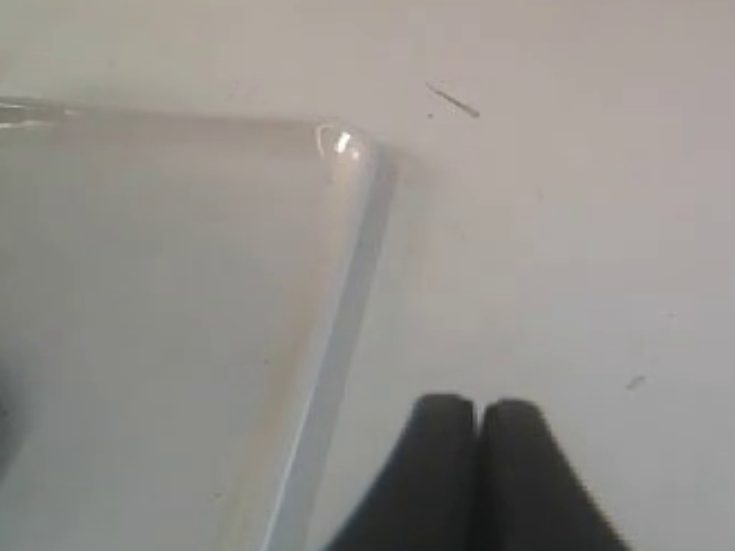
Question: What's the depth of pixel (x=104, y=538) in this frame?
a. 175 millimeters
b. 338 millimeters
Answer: b.

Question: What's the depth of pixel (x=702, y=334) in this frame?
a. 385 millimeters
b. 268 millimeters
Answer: a.

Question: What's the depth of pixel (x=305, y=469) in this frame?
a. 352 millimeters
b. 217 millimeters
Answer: a.

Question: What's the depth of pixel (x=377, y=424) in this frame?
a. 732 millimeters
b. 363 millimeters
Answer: b.

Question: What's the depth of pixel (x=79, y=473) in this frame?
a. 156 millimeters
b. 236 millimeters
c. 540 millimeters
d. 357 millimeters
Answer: d.

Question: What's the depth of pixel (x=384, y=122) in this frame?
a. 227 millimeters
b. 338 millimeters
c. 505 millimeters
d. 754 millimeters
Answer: c.

